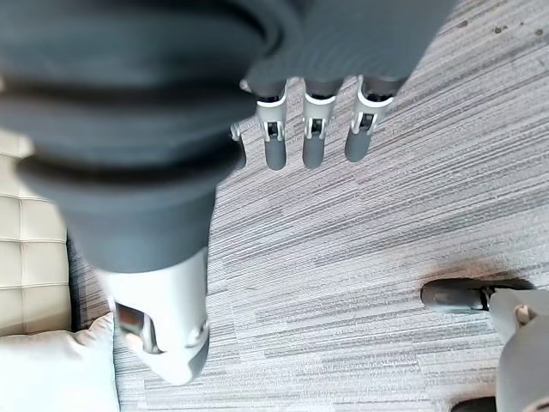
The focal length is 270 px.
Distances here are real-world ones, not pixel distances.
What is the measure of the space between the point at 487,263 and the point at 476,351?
168mm

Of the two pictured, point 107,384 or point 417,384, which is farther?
point 107,384

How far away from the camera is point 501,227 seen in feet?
1.64

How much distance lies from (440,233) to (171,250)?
0.62 metres

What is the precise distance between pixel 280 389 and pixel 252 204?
49.8 cm

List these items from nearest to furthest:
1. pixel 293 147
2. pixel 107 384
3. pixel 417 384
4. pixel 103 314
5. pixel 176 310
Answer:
pixel 176 310
pixel 417 384
pixel 293 147
pixel 107 384
pixel 103 314

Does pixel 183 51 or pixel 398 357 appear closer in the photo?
pixel 183 51

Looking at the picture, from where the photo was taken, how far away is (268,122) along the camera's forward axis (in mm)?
153

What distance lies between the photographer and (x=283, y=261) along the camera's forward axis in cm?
72.8

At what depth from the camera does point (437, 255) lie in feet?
1.80

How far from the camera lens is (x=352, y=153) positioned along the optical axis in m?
0.21

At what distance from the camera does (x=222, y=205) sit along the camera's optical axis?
2.794 ft

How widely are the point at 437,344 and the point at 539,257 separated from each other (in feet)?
0.78

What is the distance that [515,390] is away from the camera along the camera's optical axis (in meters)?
0.20

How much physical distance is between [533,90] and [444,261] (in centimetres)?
34.6

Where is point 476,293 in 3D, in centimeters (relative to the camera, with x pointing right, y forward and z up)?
(38.4, 48.6, -13.2)

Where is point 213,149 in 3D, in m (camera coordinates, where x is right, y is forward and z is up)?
(-0.011, 0.061, 0.016)

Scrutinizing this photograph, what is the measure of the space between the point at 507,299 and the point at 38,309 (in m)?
1.44

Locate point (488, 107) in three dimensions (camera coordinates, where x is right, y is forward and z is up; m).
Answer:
(0.434, 0.517, 0.213)

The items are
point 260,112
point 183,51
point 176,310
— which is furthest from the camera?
point 260,112

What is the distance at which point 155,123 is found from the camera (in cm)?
4.9

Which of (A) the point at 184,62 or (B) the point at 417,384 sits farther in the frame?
(B) the point at 417,384

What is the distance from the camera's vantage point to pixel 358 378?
0.61m
